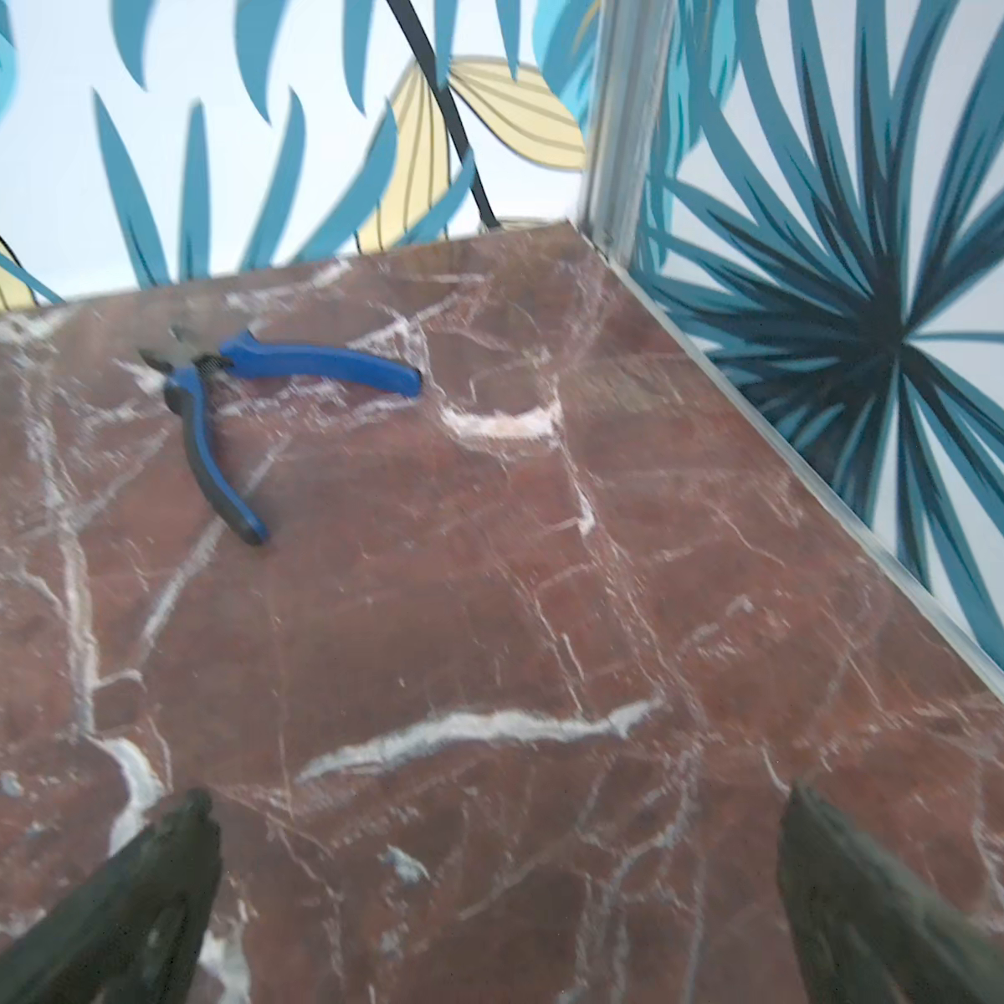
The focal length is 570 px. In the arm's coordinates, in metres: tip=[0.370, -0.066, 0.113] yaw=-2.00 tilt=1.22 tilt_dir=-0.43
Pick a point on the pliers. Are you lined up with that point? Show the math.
Pliers: at (312, 361)
Going straight down, the gripper lands at: (488, 924)
Gap right in the picture ~ -0.101 m
Gap up in the picture ~ 0.231 m
Picture right, in the arm's axes = (cos(yaw), sin(yaw)) = (cos(-2.00), sin(-2.00)) = (-0.416, -0.909)
Picture up, in the arm's axes = (-sin(yaw), cos(yaw)) = (0.909, -0.416)
Move = gap right * picture right + gap up * picture up = -0.101 * (-0.416, -0.909) + 0.231 * (0.909, -0.416) = (0.252, -0.004) m
New position = tip + move = (0.370, -0.066) + (0.252, -0.004) = (0.622, -0.070) m
Distance to move = sqrt(0.252**2 + (-0.004)**2) = 0.252 m
Lined up (within 0.02 m)? 0.252 >= 0.02, so no
